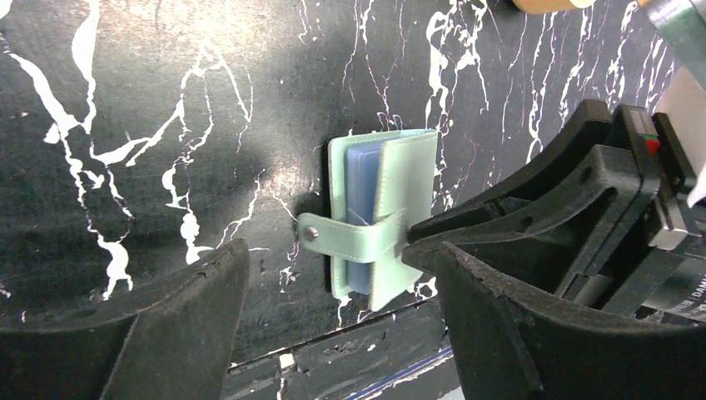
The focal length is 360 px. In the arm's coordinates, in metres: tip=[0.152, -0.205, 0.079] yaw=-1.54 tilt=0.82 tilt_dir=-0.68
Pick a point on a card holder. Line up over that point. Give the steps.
Card holder: pixel (371, 243)
Where the gripper would land: (273, 207)
Offset right in the picture: about 0.037 m
Offset up in the picture: about -0.017 m
Picture right, in the arm's axes = (cos(yaw), sin(yaw)) = (cos(-1.54), sin(-1.54)) = (0.031, -1.000)
Picture up, in the arm's axes = (-sin(yaw), cos(yaw)) = (1.000, 0.031)
Move = offset right * picture right + offset up * picture up = 0.037 * (0.031, -1.000) + (-0.017) * (1.000, 0.031) = (-0.016, -0.038) m
Target = tip + move = (0.152, -0.205) + (-0.016, -0.038) = (0.136, -0.243) m
Distance to move = sqrt((-0.016)^2 + (-0.038)^2) = 0.041 m
Lined up already (within 0.02 m)? 0.041 >= 0.02, so no
